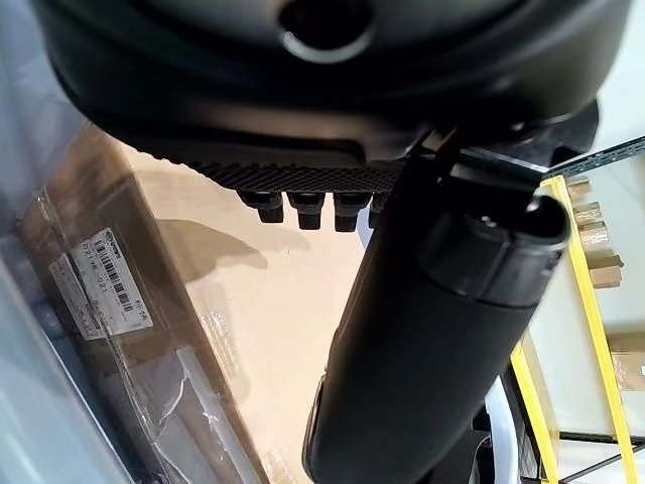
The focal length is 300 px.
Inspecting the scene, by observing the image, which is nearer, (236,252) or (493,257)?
(493,257)

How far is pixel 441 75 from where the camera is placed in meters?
0.043

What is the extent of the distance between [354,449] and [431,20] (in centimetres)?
8.4

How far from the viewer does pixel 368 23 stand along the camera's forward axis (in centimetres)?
3.9

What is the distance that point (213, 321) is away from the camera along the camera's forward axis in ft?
0.645

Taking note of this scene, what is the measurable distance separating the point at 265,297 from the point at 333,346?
16.5cm

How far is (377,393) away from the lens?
64 millimetres

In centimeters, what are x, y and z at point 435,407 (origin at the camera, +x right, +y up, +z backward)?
(2.1, -3.1, -6.2)

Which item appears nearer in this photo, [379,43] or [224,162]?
[379,43]

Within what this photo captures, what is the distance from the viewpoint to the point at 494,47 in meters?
0.040

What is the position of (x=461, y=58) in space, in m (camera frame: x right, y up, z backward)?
(0.017, 0.027, -0.041)

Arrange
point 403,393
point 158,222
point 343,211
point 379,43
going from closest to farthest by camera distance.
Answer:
point 379,43
point 403,393
point 343,211
point 158,222

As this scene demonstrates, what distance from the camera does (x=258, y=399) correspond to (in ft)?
0.678

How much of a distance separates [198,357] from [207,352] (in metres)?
0.010

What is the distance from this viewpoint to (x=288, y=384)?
0.746ft

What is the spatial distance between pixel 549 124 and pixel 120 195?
22.9cm

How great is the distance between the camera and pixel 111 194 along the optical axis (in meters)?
0.201

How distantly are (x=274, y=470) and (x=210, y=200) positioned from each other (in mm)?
188

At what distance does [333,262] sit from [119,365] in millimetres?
194

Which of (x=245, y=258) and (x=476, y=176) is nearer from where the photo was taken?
(x=476, y=176)

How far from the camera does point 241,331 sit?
8.20 inches

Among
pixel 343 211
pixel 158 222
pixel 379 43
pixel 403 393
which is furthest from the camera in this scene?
pixel 158 222

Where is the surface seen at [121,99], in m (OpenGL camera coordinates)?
(-0.035, 0.025, -0.050)
